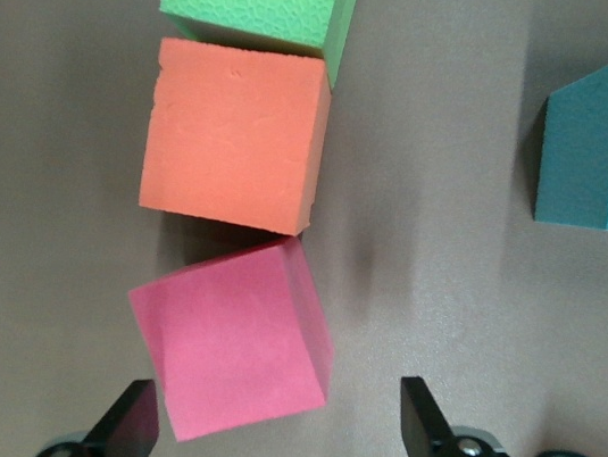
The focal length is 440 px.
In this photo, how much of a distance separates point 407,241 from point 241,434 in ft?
0.42

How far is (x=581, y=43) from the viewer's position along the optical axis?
19.6 cm

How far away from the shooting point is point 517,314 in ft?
0.67

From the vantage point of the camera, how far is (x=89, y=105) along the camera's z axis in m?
0.22

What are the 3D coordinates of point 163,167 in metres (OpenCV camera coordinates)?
(-0.050, -0.022, 0.157)

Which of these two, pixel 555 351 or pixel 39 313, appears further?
pixel 39 313

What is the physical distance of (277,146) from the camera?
0.500 ft

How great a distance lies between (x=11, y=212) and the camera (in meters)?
0.22

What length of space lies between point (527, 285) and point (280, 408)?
12.9 centimetres

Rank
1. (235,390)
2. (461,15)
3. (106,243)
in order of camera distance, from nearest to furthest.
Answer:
(235,390), (461,15), (106,243)

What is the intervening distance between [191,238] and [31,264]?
0.282ft

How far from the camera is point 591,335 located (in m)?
0.20

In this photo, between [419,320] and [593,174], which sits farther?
[419,320]

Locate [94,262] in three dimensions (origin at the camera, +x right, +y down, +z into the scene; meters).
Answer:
(-0.105, 0.017, 0.221)

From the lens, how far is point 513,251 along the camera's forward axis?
0.668ft

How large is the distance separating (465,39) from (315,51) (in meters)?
0.09

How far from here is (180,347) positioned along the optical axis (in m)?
0.15
